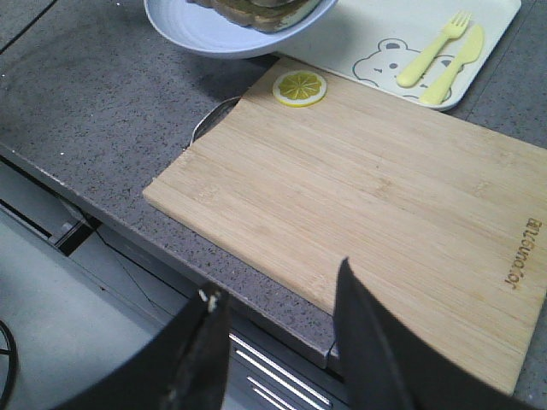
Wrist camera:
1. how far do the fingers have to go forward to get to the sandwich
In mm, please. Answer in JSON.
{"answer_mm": 398}
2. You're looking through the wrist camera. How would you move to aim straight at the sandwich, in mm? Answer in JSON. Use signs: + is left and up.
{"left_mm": 8, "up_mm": 91}
